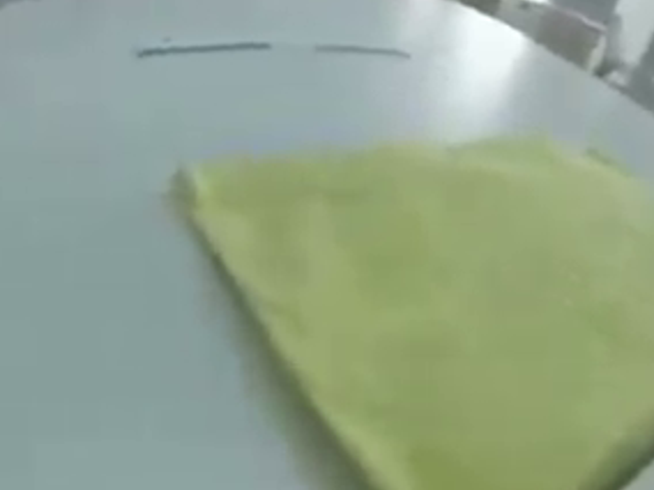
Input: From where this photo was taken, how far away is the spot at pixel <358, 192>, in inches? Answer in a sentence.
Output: From the lens, the spot at pixel <358, 192> is about 9.9 inches away.
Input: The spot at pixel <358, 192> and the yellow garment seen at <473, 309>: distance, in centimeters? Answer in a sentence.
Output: The actual distance between the spot at pixel <358, 192> and the yellow garment seen at <473, 309> is close to 9.1 centimeters.
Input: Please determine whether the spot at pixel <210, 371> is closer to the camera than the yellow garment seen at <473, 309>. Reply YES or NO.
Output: YES.
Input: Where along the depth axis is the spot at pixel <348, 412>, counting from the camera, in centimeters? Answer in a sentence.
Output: The range from the camera to the spot at pixel <348, 412> is 14.6 centimeters.
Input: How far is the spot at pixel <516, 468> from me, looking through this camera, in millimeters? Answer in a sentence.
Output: From where the picture was taken, the spot at pixel <516, 468> is about 132 millimeters away.
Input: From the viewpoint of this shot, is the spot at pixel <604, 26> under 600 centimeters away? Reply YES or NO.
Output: YES.
